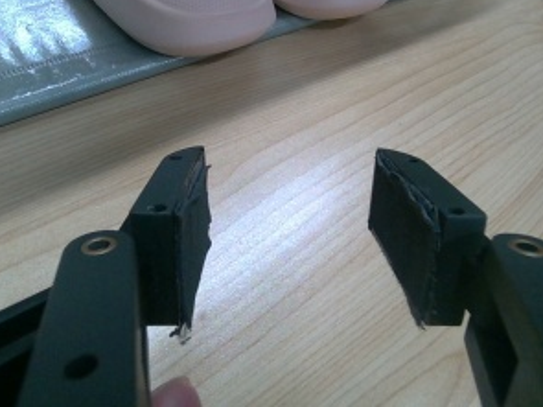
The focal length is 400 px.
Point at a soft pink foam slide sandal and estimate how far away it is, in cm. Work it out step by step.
Position in the image: (192, 10)
Opposite edges: (103, 10), (273, 10)
Size in the image = 273 - 103 = 170 px
Physical size ≈ 9.2 cm
Depth = focal length × physical size / size in the image = 400 × 9.2 / 170 = 21.6 cm
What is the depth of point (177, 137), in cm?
20.1
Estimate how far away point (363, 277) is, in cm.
18.2
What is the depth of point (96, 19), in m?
0.227
